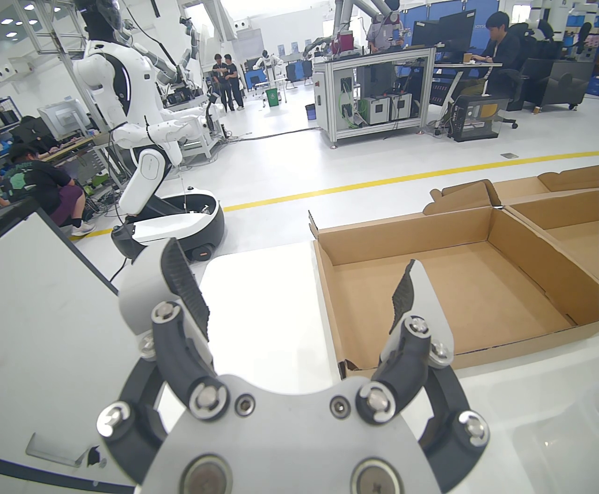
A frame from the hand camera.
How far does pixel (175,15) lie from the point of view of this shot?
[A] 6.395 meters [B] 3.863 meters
[B] 3.863 meters

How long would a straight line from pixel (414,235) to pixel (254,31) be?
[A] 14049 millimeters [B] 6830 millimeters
[B] 6830 millimeters

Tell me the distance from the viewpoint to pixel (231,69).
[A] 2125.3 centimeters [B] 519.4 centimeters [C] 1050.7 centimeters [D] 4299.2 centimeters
[B] 519.4 centimeters

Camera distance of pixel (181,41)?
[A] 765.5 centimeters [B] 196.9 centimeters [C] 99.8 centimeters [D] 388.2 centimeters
[D] 388.2 centimeters

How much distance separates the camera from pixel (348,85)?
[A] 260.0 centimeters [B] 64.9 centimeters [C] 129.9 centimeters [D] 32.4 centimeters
[A] 260.0 centimeters

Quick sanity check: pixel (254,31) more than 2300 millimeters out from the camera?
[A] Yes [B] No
[A] Yes

